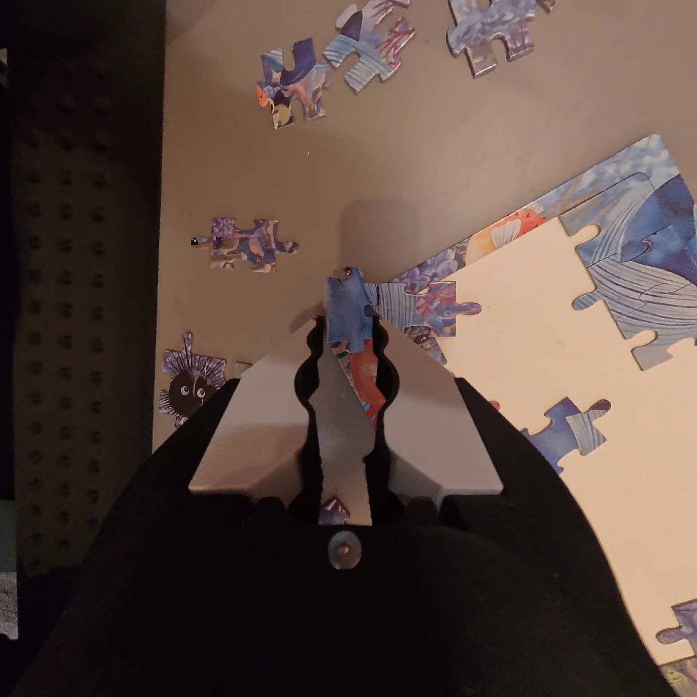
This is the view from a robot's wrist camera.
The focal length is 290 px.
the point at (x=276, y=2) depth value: 18.3 cm.
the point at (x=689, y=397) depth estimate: 16.7 cm.
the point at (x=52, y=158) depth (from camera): 18.9 cm.
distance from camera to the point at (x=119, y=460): 20.7 cm.
